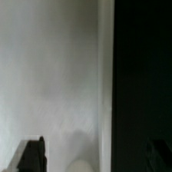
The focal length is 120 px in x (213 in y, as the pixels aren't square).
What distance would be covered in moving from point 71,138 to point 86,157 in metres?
0.02

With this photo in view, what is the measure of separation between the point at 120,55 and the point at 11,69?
92mm

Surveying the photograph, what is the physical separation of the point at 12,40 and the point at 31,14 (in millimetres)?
19

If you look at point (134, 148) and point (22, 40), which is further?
point (134, 148)

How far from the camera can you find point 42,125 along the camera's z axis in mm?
110

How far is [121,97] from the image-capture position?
4.47 inches

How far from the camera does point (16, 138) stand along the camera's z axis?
11.1 cm

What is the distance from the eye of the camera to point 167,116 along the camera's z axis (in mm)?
120

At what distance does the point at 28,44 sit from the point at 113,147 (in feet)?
0.31

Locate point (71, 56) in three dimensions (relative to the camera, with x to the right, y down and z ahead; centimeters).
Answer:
(-1.3, -1.3, 10.1)

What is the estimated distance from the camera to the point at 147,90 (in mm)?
114

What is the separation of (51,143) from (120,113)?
6.7 centimetres

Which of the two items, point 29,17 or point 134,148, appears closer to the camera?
point 29,17

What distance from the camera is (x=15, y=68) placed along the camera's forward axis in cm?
10.0

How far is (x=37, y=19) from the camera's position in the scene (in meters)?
0.09

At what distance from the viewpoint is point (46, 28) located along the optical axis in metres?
0.10

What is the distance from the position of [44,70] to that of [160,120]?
0.371 feet

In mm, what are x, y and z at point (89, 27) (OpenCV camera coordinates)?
(2, -26, 98)

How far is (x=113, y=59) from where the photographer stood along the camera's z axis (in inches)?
4.17

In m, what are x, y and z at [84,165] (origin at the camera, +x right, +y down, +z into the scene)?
(-0.002, 0.044, 0.118)
